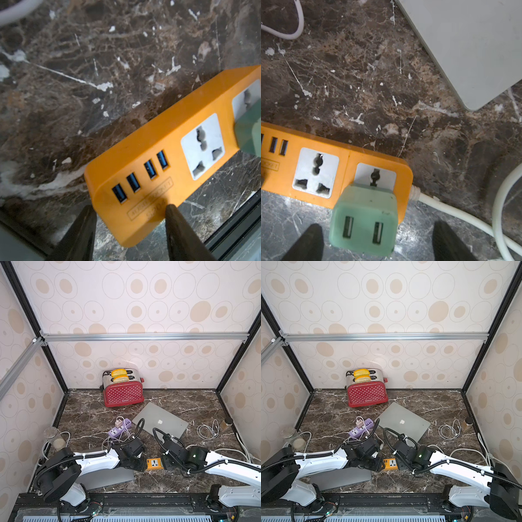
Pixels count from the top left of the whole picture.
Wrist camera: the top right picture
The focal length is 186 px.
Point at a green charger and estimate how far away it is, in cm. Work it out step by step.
Pixel: (365, 223)
Edges: (331, 214), (397, 225)
Span in pixels = √((397 − 331)² + (225 − 214)²) = 67 px
Real span ≈ 4.1 cm
Distance from the camera = focal length × real span / span in pixels = 186 × 4.1 / 67 = 11.4 cm
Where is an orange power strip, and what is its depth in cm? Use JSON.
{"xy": [345, 169], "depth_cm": 15.7}
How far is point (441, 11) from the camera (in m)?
0.18
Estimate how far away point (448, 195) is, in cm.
18.5
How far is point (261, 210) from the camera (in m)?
0.19
